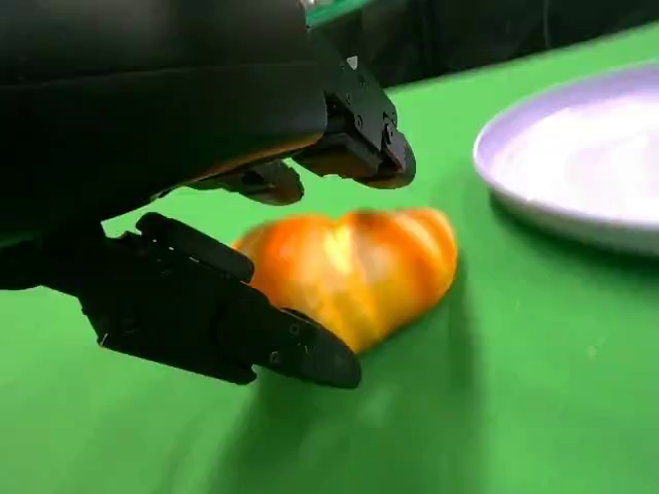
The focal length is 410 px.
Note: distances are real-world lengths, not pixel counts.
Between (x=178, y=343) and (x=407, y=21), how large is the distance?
0.92 meters

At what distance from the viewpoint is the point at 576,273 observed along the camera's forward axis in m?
0.16

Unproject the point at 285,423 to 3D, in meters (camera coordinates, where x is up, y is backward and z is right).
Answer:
(-0.064, -0.146, -0.018)

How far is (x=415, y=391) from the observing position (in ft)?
0.46

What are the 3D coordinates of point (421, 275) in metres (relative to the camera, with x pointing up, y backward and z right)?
(-0.010, -0.157, 0.033)

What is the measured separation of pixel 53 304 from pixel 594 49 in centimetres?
56.6

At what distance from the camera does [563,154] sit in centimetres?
23.9

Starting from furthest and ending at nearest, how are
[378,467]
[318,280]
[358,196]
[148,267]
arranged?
1. [358,196]
2. [318,280]
3. [378,467]
4. [148,267]

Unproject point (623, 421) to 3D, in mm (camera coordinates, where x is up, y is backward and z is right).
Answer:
(-48, -111, 80)

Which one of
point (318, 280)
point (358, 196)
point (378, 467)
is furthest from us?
point (358, 196)

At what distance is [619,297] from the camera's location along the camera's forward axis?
14.7 centimetres

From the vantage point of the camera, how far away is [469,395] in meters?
0.13

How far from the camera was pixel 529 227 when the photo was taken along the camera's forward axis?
199 mm

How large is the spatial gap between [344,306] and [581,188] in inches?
5.81

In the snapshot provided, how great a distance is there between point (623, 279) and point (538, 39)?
83.2 cm

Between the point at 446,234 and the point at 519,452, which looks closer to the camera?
the point at 519,452

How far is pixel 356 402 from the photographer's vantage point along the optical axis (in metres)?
0.14

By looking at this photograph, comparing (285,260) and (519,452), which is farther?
(285,260)

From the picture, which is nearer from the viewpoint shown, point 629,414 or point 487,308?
point 629,414

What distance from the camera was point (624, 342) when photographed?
0.431ft

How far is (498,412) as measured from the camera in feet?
0.41

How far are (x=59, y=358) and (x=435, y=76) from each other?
35.34 inches
